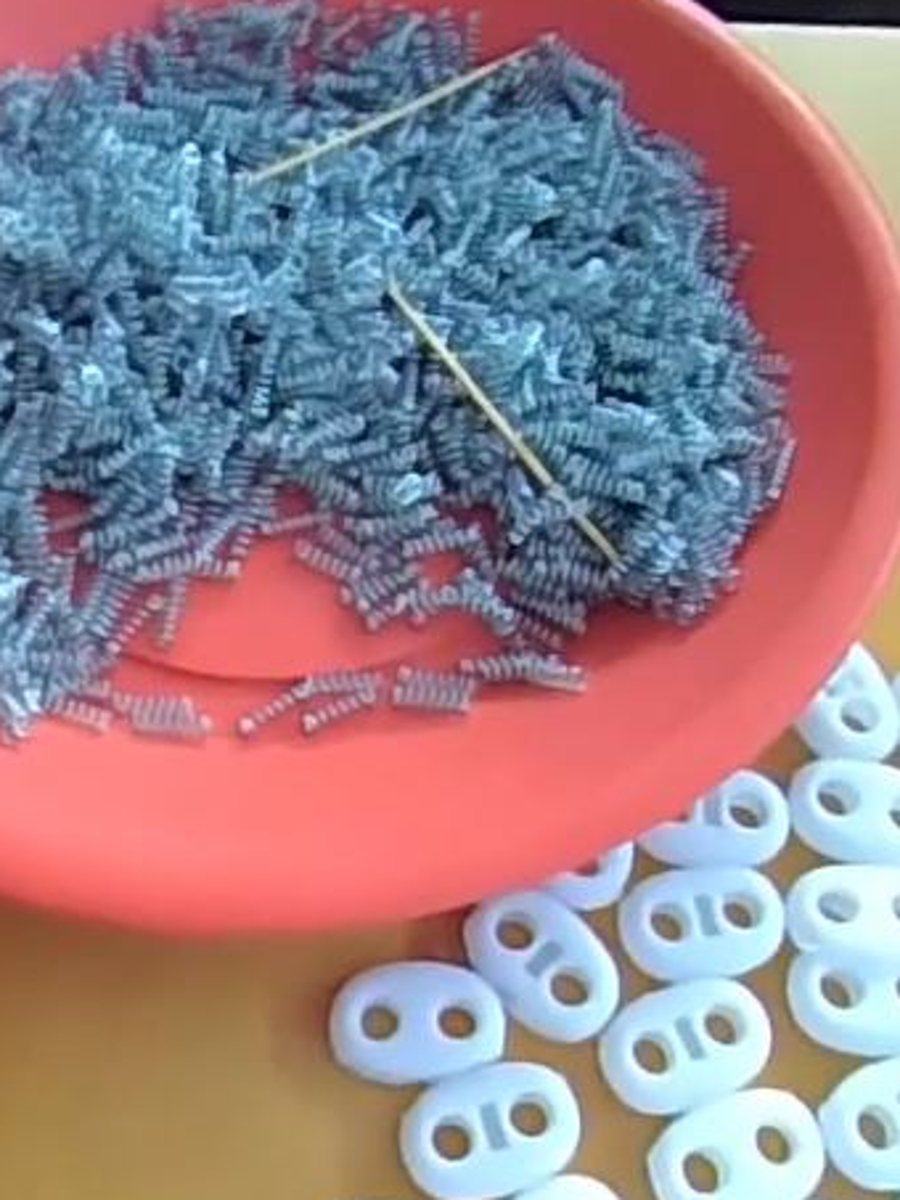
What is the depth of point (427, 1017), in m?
0.192
